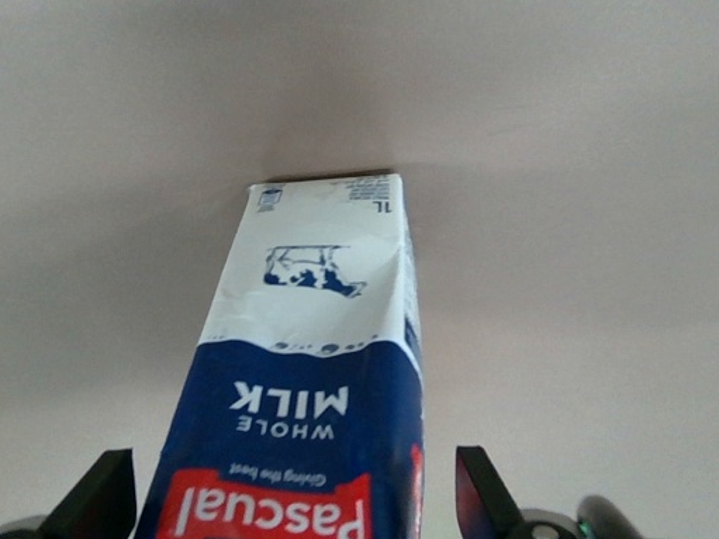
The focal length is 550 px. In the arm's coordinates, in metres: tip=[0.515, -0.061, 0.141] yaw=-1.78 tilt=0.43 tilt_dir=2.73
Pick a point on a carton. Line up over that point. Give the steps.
Carton: at (300, 384)
Going straight down, the gripper lands at: (331, 228)
Error right in the image ≈ 0.001 m
Error up in the image ≈ 0.019 m (measured in the arm's xy plane; from this camera angle, the point appears below the landing spot)
Image right, in the arm's axes = (cos(yaw), sin(yaw)) = (cos(-1.78), sin(-1.78)) = (-0.208, -0.978)
Image up, in the arm's axes = (-sin(yaw), cos(yaw)) = (0.978, -0.208)
Move = error right · image right + error up · image up = 0.001 · (-0.208, -0.978) + 0.019 · (0.978, -0.208) = (0.018, -0.005) m
Goal = tip + move = (0.515, -0.061) + (0.018, -0.005) = (0.533, -0.066) m
Length of the move = √(0.018² + (-0.005)²) = 0.019 m
Lined up before the move (within 0.02 m)? 0.019 < 0.02, so yes
